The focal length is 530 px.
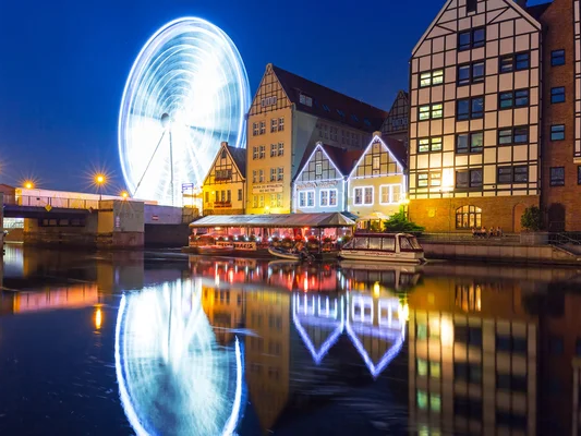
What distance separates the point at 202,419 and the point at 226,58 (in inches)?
1787

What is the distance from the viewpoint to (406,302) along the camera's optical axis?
18.5m

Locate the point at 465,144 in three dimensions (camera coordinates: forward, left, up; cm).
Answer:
(4486, -1485, 623)

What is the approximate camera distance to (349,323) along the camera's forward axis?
48.0 feet

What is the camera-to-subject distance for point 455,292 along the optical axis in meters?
21.2

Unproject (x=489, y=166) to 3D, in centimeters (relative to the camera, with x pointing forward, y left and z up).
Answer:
(4345, -1634, 424)

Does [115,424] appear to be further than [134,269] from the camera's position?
No

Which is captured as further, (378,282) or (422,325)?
(378,282)

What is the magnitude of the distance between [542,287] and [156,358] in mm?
18435

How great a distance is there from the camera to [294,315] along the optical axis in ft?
51.6

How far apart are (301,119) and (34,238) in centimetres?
4485

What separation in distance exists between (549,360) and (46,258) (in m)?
42.9

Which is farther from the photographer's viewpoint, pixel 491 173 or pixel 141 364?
pixel 491 173

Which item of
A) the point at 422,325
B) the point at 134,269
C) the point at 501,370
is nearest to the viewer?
the point at 501,370

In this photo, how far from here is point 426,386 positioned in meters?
9.00

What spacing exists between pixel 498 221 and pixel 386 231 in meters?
8.94

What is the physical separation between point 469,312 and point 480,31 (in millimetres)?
35498

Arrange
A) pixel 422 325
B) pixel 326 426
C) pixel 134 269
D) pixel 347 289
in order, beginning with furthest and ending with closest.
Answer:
pixel 134 269 > pixel 347 289 > pixel 422 325 > pixel 326 426

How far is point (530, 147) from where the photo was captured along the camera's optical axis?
41841 millimetres

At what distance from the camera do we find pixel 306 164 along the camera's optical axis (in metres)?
56.3

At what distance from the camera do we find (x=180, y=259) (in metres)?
43.3

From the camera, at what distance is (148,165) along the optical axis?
52.4 meters

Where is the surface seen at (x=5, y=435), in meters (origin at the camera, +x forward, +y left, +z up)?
(6.92, 3.77, -2.88)
